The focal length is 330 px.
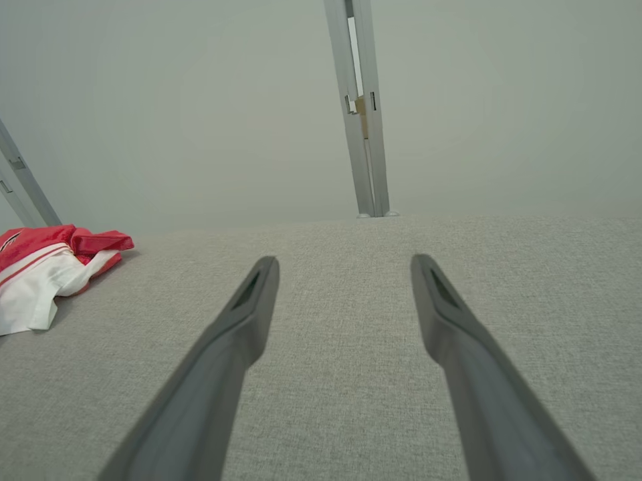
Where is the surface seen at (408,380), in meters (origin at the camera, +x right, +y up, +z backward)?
(0.059, -0.094, -0.220)

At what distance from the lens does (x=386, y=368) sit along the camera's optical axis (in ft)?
0.760

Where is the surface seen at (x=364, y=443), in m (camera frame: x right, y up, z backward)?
(0.025, -0.120, -0.193)

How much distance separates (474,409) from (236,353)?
53 mm

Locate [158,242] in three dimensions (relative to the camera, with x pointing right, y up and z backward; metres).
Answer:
(-0.255, -0.004, -0.527)

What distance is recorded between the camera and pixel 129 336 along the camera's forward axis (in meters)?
0.322

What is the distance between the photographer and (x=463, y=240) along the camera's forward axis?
35.7cm

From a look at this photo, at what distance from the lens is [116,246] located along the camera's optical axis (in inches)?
18.76

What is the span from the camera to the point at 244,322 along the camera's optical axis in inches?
3.26

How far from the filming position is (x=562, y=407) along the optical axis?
0.606ft

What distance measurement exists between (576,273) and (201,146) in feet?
2.507

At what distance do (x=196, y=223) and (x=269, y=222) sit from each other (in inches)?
8.56

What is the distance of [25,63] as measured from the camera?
2.562 ft

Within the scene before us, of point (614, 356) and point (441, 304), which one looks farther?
point (614, 356)

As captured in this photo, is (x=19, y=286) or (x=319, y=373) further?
(x=19, y=286)

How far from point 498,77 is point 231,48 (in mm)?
517

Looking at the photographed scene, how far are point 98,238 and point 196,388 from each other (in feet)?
1.579

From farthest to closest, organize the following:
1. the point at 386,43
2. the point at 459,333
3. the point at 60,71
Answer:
1. the point at 60,71
2. the point at 386,43
3. the point at 459,333

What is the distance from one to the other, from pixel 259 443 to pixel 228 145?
68.8cm

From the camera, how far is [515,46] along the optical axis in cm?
54.6

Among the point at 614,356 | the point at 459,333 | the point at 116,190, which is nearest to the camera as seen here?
the point at 459,333

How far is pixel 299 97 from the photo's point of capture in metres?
0.683

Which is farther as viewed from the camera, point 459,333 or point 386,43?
point 386,43
